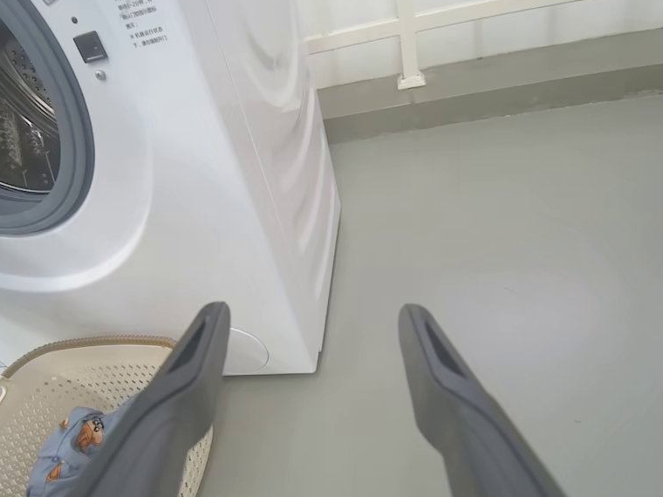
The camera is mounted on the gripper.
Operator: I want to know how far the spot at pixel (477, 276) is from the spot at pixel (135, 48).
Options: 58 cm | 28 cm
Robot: 58 cm
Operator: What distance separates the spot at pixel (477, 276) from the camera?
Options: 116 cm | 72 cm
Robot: 72 cm
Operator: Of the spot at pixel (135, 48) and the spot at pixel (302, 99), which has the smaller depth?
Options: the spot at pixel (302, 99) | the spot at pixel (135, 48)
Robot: the spot at pixel (135, 48)
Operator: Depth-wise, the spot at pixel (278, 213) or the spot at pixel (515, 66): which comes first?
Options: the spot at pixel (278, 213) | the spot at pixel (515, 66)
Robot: the spot at pixel (278, 213)
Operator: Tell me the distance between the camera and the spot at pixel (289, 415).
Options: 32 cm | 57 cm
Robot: 57 cm
